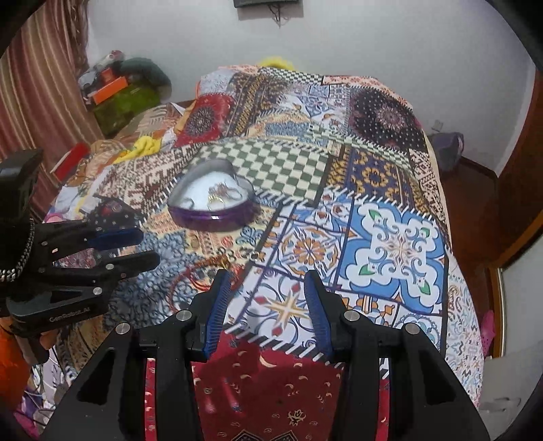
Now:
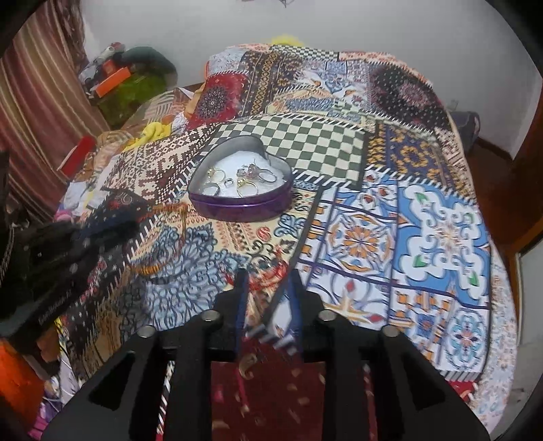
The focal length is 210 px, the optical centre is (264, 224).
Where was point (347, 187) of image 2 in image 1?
[304, 204]
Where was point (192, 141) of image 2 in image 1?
[177, 159]
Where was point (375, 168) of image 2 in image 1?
[333, 188]
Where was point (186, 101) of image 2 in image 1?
[177, 117]
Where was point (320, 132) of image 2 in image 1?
[287, 155]
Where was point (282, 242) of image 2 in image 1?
[241, 248]
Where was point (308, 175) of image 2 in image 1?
[271, 194]
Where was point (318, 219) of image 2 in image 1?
[274, 231]
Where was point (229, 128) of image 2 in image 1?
[209, 150]
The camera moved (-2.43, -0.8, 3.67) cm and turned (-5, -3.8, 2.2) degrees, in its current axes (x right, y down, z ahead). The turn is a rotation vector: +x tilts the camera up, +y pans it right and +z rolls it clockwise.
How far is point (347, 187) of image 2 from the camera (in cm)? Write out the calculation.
Same point in image 1: (304, 204)
Lens distortion: too large to triangulate
Depth ≈ 20.6 cm
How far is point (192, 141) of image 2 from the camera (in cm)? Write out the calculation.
Same point in image 1: (177, 159)
Lens distortion: too large to triangulate
Depth ≈ 29.9 cm
